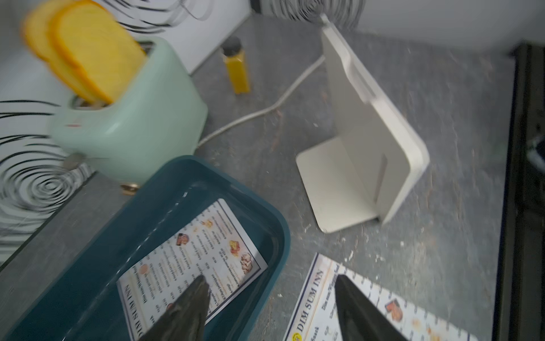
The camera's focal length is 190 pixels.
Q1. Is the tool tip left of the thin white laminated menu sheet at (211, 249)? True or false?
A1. False

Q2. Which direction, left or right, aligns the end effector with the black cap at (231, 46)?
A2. Left

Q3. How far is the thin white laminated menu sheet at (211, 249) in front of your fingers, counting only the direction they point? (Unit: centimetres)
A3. 16.3 centimetres

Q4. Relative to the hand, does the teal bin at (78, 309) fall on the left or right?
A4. Left

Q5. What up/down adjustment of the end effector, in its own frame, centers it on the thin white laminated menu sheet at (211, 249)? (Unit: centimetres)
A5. 15.8 centimetres down

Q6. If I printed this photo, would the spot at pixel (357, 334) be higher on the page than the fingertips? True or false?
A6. False

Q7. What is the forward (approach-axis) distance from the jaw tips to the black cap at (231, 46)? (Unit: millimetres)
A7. 392 millimetres

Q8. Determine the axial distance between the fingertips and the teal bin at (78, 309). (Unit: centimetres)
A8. 10.1 centimetres

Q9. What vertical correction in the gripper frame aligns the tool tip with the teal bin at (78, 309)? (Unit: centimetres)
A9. 20.4 centimetres down

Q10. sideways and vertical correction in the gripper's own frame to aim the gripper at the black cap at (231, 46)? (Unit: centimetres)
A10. 7.9 centimetres left; 12.7 centimetres up

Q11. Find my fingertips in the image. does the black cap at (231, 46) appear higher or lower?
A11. Higher

